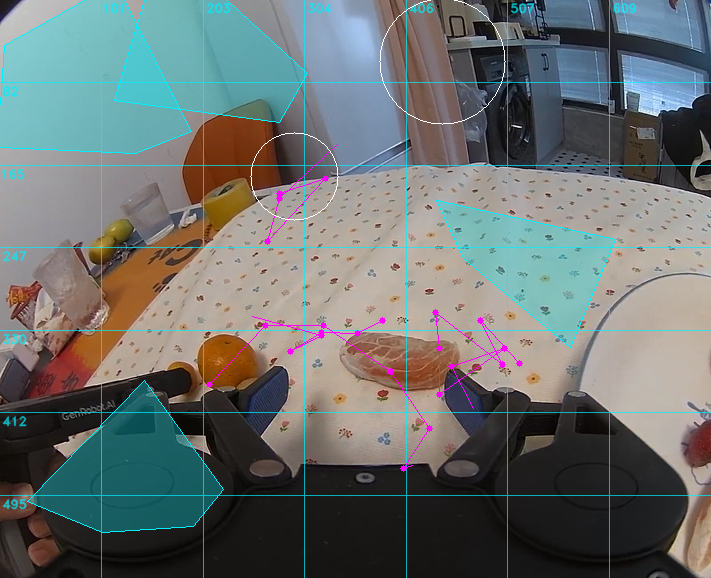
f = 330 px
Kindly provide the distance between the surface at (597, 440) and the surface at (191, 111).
139.9 cm

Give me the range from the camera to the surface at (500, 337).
19.2 cm

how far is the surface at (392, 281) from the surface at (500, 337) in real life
10.1 cm

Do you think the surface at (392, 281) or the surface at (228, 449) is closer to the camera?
the surface at (228, 449)

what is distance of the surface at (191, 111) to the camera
100.1 cm

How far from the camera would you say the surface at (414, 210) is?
32.1 cm

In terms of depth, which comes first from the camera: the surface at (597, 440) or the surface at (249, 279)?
the surface at (597, 440)

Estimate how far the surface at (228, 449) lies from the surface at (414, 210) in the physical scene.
29.5 cm

